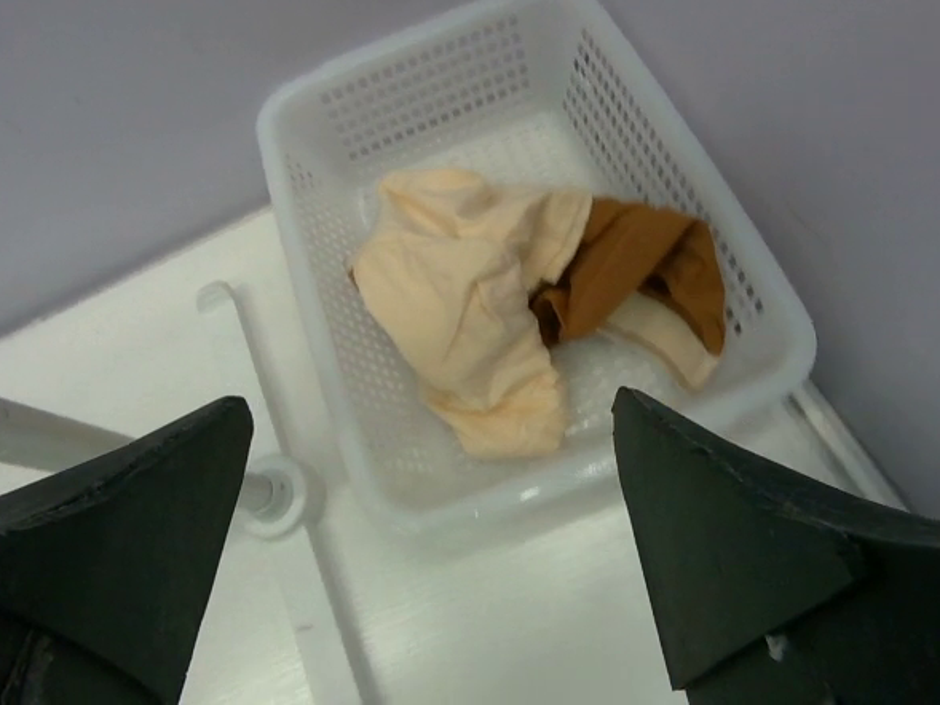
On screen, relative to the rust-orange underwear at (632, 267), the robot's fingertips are lower.
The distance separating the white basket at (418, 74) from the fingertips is 405 millimeters.
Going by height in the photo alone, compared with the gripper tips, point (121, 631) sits lower.
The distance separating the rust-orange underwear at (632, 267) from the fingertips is 267 millimeters.
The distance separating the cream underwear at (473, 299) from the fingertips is 242 millimeters.
